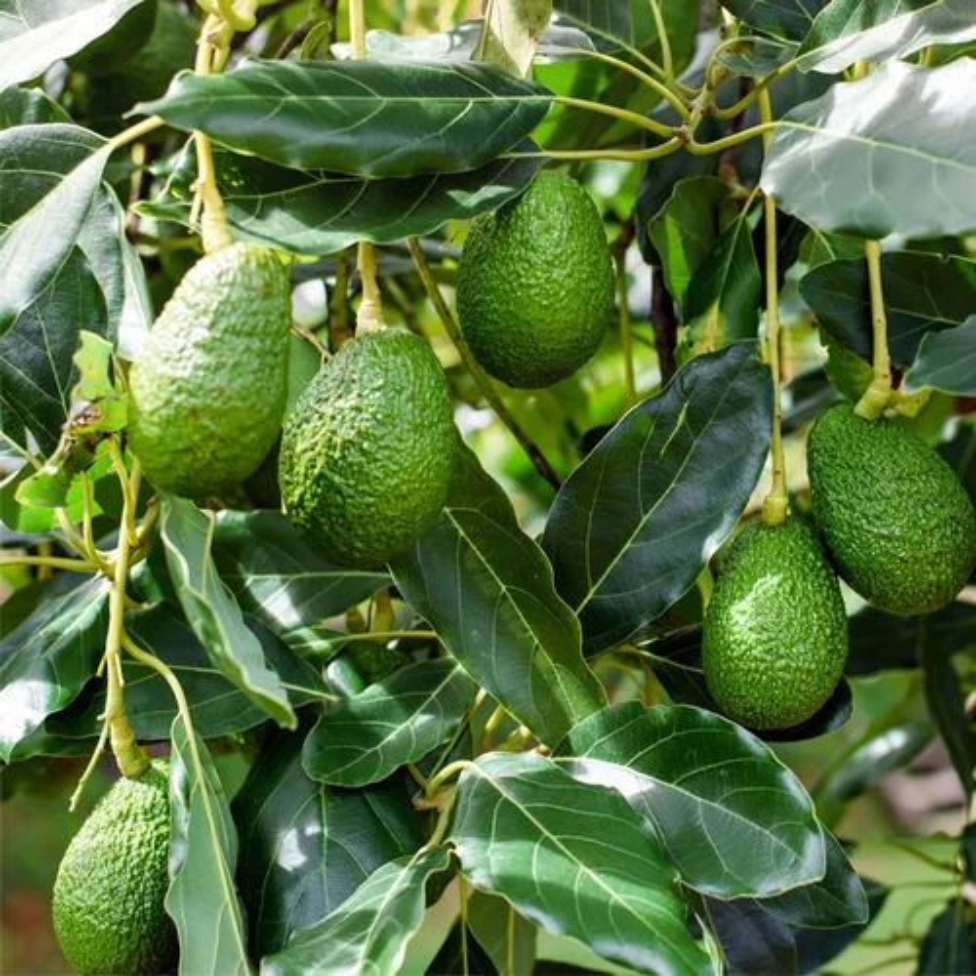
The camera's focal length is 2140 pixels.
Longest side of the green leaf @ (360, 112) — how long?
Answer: around 15.7 cm
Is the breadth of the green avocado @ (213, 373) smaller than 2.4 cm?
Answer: no
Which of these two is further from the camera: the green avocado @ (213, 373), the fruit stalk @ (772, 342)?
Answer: the fruit stalk
